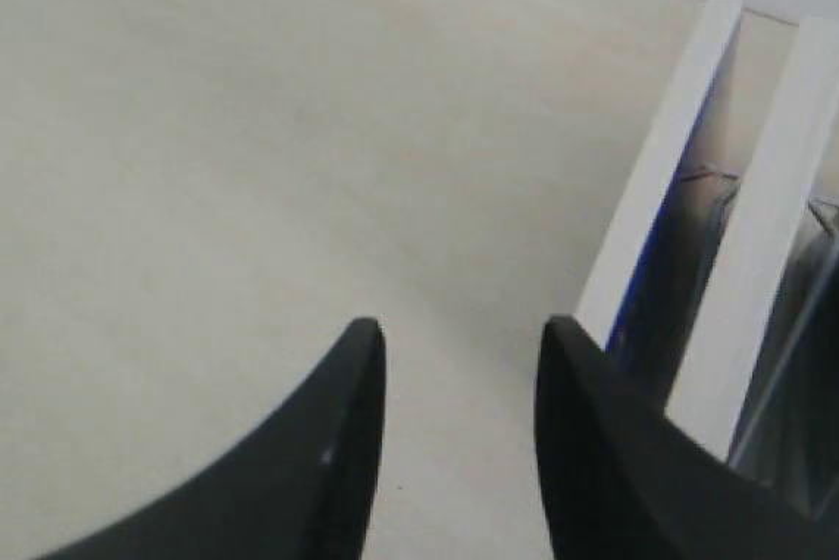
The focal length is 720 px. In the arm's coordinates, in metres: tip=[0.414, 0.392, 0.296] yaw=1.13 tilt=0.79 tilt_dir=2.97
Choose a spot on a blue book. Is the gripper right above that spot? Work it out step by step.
Blue book: pixel (661, 193)
Going straight down, the gripper lands at: (602, 450)
Offset right in the image ~ 0.037 m
Offset up in the image ~ 0.064 m
Image right, in the arm's axes = (cos(yaw), sin(yaw)) = (cos(1.13), sin(1.13)) = (0.427, 0.904)
Image up, in the arm's axes = (-sin(yaw), cos(yaw)) = (-0.904, 0.427)
Move = offset right * image right + offset up * image up = 0.037 * (0.427, 0.904) + 0.064 * (-0.904, 0.427) = (-0.042, 0.061) m
Target = tip + move = (0.414, 0.392) + (-0.042, 0.061) = (0.372, 0.453) m
Length of the move = sqrt((-0.042)**2 + 0.061**2) = 0.074 m
Lined up (within 0.02 m)? 0.074 >= 0.02, so no
